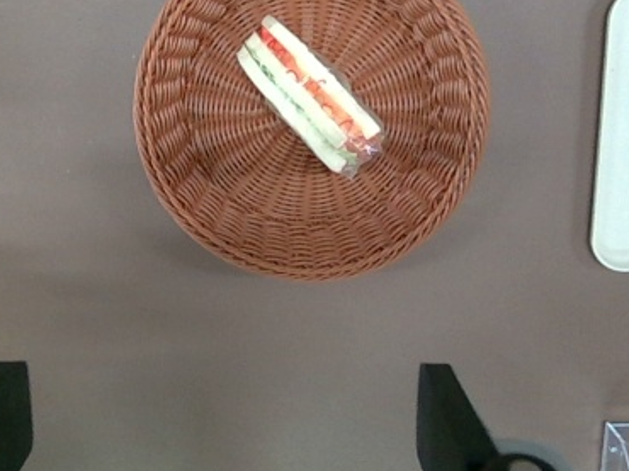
distance gripper fingertips→the round reddish-brown wicker basket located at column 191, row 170? No need to be exact.
Around 432 millimetres
What's the image-vertical offset of the soft triangular white-bread sandwich from the gripper's line in the wrist camera? No need to be exact.
45 millimetres up
What is the remaining forward travel for the fingers to reach the soft triangular white-bread sandwich? No need to be exact.
Around 347 millimetres
Relative to my fingertips, how far to the side is the soft triangular white-bread sandwich? No need to be exact.
37 millimetres to the right
